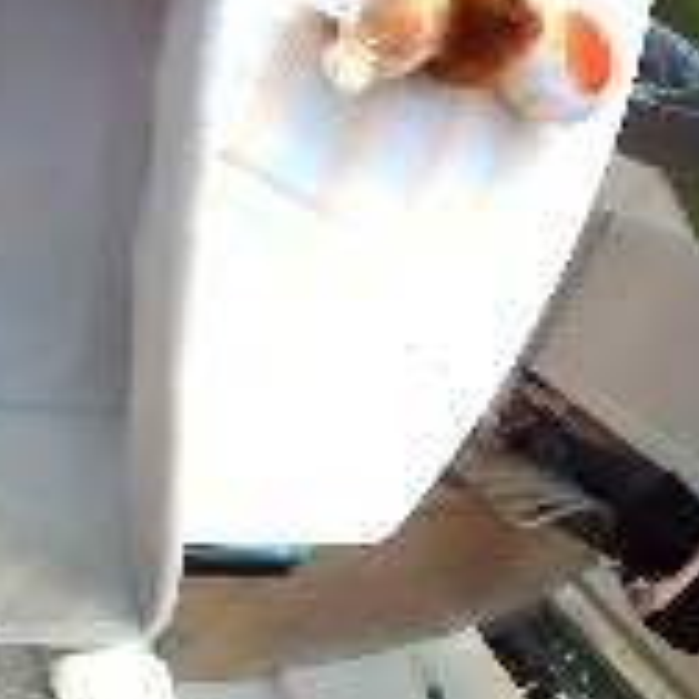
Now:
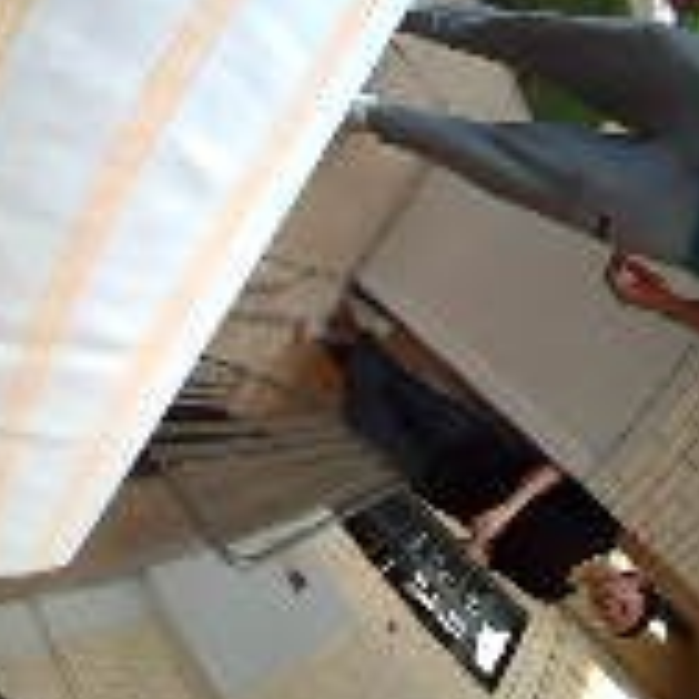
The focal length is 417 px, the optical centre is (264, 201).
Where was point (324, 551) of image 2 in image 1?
[467, 668]
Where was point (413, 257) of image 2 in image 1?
[588, 344]
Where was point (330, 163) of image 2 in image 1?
hidden
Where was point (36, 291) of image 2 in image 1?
[496, 271]
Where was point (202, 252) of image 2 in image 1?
[552, 258]
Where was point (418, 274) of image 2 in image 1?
[594, 359]
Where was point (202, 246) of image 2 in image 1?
[552, 255]
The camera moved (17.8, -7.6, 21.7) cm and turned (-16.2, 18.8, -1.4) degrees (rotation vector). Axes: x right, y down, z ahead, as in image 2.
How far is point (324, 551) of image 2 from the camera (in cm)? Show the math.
Same point in image 1: (467, 668)
Lens distortion: too large to triangulate
Depth ≈ 307.2 cm
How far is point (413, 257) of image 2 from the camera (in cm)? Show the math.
Same point in image 1: (588, 344)
Lens distortion: too large to triangulate
Depth ≈ 157.3 cm
